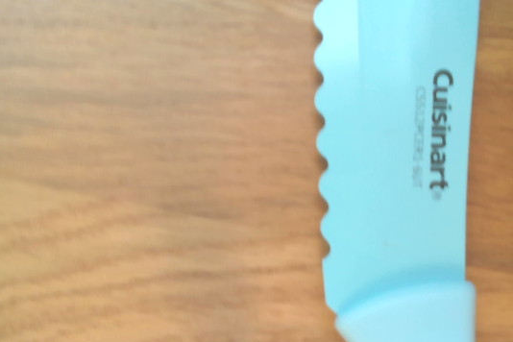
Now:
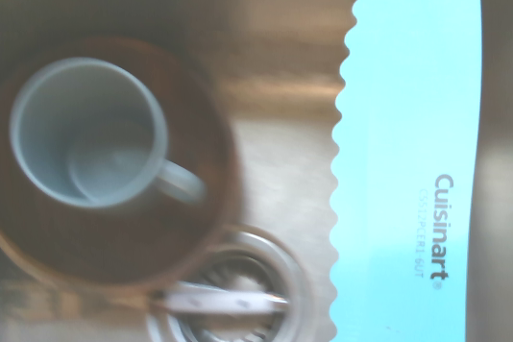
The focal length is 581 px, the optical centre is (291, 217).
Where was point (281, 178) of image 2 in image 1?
out of view
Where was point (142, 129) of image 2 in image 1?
out of view
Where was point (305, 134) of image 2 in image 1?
out of view
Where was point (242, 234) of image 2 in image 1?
out of view
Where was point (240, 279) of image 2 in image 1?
out of view
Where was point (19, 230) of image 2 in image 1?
out of view
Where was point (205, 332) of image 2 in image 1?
out of view
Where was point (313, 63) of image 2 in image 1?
out of view
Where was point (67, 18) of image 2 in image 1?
out of view
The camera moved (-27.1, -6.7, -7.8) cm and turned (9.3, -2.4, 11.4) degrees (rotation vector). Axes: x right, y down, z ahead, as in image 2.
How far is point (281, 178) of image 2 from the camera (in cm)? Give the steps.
Match in image 1: out of view, so can't triangulate
Estimated depth ≈ 43.4 cm
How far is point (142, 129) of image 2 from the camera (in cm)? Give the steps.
Match in image 1: out of view, so can't triangulate
Estimated depth ≈ 41.8 cm
